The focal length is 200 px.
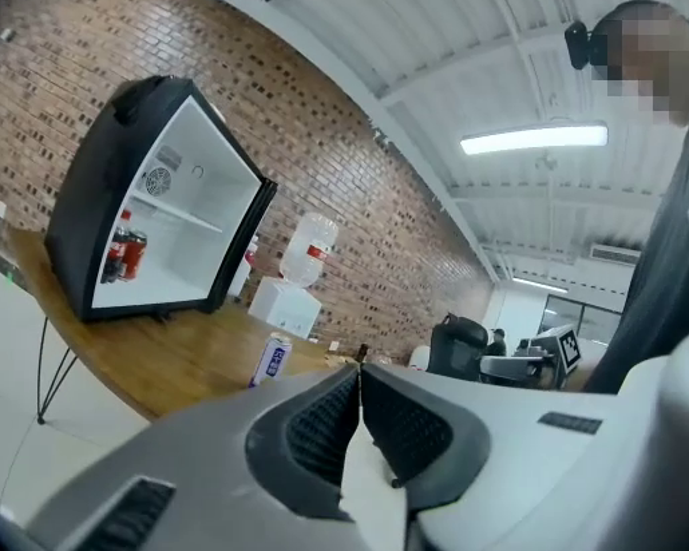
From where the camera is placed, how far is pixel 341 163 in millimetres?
1549

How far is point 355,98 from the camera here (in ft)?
4.67

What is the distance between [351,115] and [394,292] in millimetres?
1856

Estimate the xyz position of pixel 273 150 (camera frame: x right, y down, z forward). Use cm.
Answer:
(-51.1, -87.5, 124.1)

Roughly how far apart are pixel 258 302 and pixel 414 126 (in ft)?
7.74

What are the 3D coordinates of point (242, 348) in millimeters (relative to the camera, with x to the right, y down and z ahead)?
(-291, 212, 538)

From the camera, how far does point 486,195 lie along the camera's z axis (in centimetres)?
218.9

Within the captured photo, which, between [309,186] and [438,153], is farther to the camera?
[438,153]

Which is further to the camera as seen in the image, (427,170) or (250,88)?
(427,170)

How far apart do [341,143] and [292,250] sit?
1.05 metres

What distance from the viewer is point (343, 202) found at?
1652 millimetres

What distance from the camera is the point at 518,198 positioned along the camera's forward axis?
1.89m

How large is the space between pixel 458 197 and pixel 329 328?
245.7 cm

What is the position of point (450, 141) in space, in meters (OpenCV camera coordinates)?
(1.198, -1.523, 1.845)

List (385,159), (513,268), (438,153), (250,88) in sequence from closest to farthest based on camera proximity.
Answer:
(250,88) → (385,159) → (438,153) → (513,268)

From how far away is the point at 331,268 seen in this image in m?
1.74

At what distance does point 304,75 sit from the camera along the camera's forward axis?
45.31 inches

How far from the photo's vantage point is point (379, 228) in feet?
6.36

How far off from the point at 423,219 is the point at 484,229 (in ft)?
6.25

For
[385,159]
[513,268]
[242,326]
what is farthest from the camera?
[513,268]

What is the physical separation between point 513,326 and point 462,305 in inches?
66.30

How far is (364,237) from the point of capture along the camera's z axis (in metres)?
1.86
